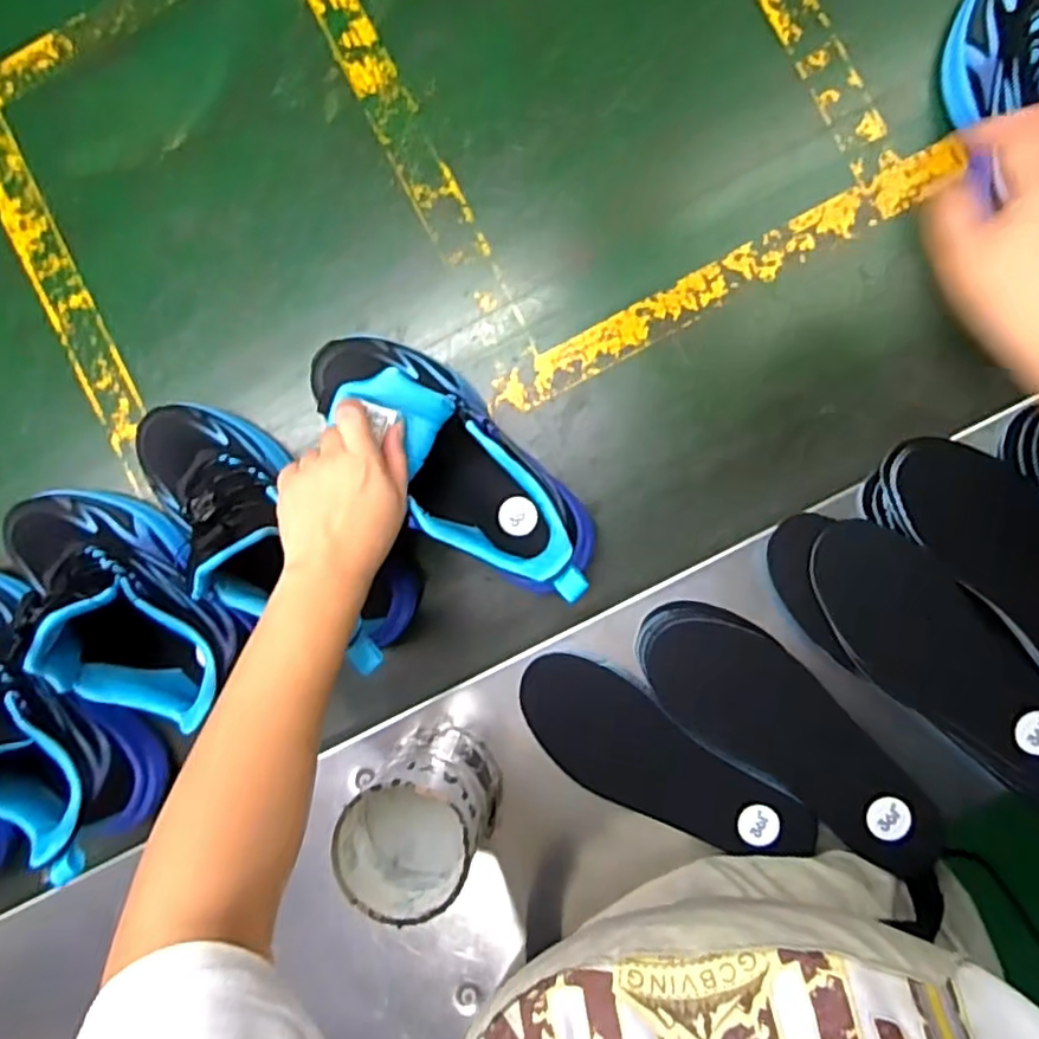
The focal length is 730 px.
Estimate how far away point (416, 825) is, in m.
0.450
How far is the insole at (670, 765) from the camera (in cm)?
50.7
